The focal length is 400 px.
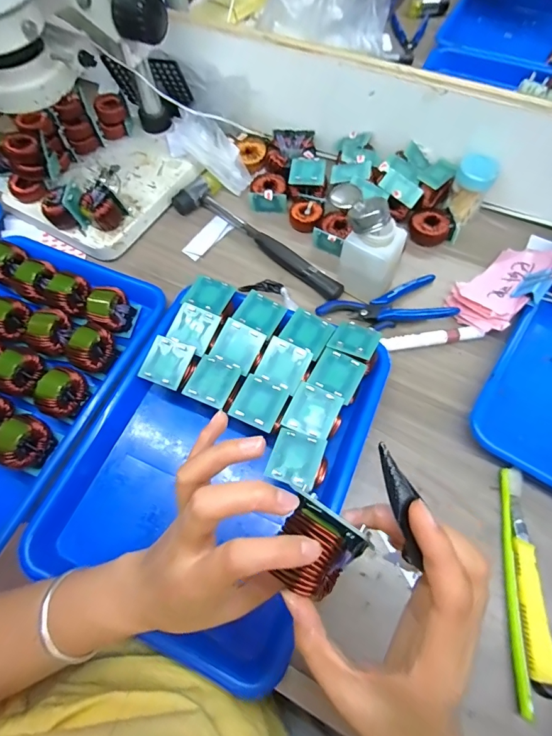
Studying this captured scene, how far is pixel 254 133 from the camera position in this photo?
595mm

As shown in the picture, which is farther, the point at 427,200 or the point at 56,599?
the point at 427,200

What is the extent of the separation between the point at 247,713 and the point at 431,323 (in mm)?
420

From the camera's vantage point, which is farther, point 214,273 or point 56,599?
point 214,273

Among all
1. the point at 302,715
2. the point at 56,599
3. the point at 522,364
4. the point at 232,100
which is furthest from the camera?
the point at 232,100

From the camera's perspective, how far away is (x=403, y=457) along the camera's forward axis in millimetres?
400

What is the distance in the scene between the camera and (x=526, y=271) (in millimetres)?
471

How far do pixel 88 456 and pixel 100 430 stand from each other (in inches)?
1.05

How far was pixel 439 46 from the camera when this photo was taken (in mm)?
697

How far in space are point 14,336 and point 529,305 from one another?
57.5 cm

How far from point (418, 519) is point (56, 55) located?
0.523 m

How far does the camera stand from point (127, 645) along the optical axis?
15.20 inches

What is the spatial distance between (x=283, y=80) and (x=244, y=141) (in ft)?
0.304

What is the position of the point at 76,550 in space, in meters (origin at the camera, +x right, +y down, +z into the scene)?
(-0.184, 0.167, 0.371)

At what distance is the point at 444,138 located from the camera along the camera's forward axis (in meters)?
0.504

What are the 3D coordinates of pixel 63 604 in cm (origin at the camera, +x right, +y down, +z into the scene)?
(-14.0, 15.5, 26.5)

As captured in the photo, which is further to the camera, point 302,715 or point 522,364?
point 522,364

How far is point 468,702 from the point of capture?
12.90 inches

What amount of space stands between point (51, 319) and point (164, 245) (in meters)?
0.177

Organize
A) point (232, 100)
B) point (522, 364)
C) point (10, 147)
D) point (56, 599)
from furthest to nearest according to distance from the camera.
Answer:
point (232, 100)
point (10, 147)
point (522, 364)
point (56, 599)

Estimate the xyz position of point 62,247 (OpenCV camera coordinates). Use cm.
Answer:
(-29.3, -16.5, 55.4)

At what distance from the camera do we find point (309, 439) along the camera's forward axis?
36.2 cm

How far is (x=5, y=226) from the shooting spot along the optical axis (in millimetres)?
559
